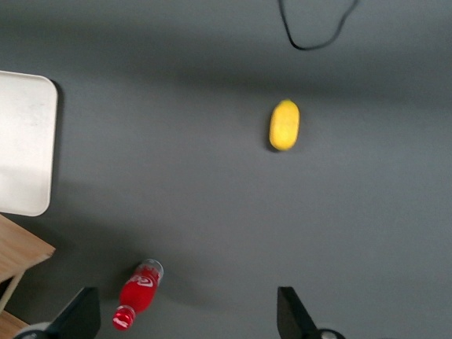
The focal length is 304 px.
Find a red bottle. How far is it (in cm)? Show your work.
Position in the image: (137, 292)
Endpoints: (122, 286), (150, 303)
Apparent size = sqrt((150 - 122)^2 + (303 - 286)^2) = 33 px
Actual size: about 5.2 cm
Distance = focal length * actual size / apparent size = 304 * 5.2 / 33 = 47.9 cm
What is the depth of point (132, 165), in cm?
58.7
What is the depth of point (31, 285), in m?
0.620
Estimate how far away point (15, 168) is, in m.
0.590
